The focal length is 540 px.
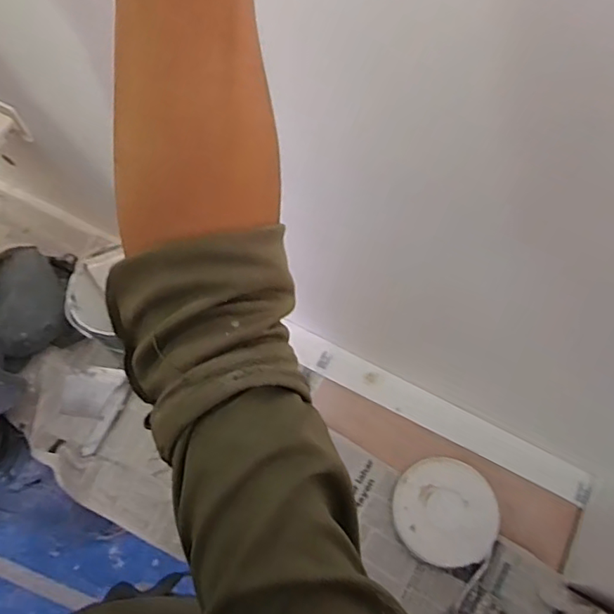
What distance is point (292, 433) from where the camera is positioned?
0.250 m

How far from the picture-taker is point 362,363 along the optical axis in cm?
109.8

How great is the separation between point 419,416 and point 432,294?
0.322m

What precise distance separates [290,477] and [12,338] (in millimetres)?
974

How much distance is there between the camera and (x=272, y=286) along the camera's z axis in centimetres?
27.3

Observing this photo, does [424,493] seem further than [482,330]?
Yes

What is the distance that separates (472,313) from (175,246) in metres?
0.654

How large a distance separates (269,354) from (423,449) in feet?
2.803

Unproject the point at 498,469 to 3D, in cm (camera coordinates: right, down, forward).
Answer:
(36.3, 30.9, 103.0)

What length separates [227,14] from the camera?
22.1 cm

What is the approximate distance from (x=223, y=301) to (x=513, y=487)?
93.2 cm

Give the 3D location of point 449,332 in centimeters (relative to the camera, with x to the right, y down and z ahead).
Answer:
(22.8, 4.1, 86.4)

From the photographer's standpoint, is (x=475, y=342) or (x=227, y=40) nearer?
(x=227, y=40)

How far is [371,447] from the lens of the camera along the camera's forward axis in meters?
1.017

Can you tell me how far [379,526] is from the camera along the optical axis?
3.173ft

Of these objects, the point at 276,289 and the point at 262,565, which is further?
the point at 276,289

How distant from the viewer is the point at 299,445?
24.7 centimetres

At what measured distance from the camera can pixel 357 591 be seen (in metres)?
0.231

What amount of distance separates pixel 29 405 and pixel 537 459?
3.164 feet

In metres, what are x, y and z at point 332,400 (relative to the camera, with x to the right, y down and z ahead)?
(0.050, 0.184, 1.064)

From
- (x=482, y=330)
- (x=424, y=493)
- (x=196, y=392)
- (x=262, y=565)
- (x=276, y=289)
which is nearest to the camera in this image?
(x=262, y=565)

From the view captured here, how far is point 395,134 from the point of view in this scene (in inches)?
30.16

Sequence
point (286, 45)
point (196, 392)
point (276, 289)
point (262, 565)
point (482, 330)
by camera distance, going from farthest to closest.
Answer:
point (482, 330)
point (286, 45)
point (276, 289)
point (196, 392)
point (262, 565)
